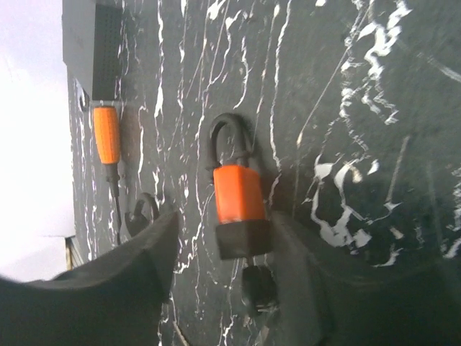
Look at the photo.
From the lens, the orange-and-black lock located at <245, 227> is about 14.6 cm away.
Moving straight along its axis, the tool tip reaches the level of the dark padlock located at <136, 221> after 8.0 cm.
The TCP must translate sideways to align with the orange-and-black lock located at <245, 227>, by 1.5 cm to the right.
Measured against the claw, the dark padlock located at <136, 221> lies left.
